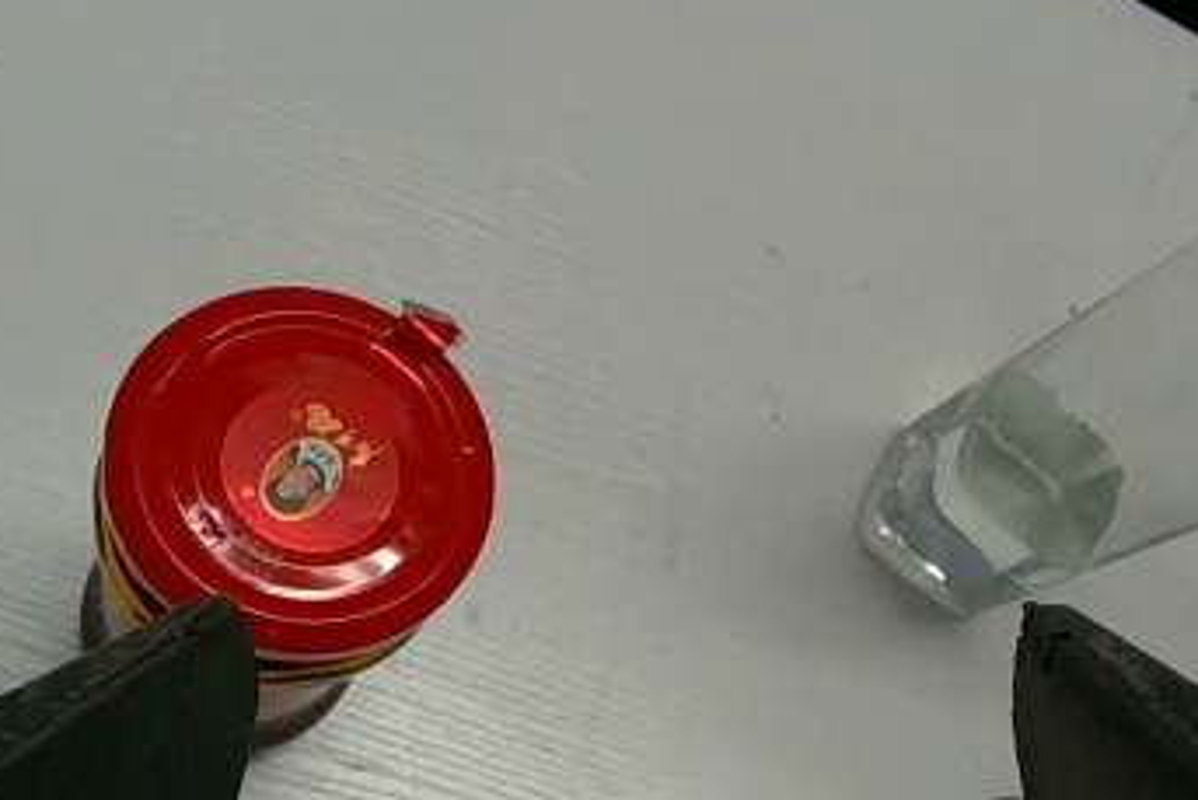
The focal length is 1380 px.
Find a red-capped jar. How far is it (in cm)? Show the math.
Pixel: (295, 466)
Edges: (99, 486), (479, 545)
Size in pixels = √((479 - 99)² + (545 - 486)²) = 385 px
True size ≈ 6.2 cm
Depth = focal length × true size / size in pixels = 1380 × 6.2 / 385 = 22.2 cm
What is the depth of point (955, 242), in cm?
49.4
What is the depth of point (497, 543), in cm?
38.6
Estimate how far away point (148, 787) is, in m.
0.12
